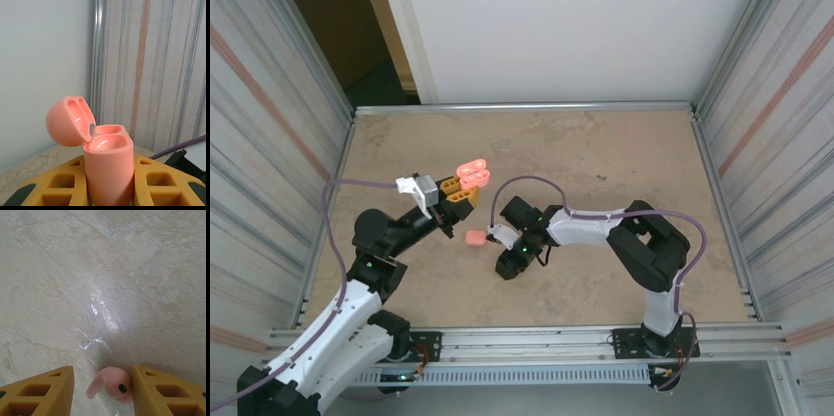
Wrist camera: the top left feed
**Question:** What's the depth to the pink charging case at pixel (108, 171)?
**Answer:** Approximately 6.1 centimeters

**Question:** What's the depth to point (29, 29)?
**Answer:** Approximately 65.5 centimeters

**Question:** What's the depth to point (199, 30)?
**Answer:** Approximately 65.3 centimeters

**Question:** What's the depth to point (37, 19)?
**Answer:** Approximately 67.2 centimeters

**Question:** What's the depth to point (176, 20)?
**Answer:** Approximately 69.5 centimeters

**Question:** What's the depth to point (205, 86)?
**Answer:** Approximately 67.0 centimeters

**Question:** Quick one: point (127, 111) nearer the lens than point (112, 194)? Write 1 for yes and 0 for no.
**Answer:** 0

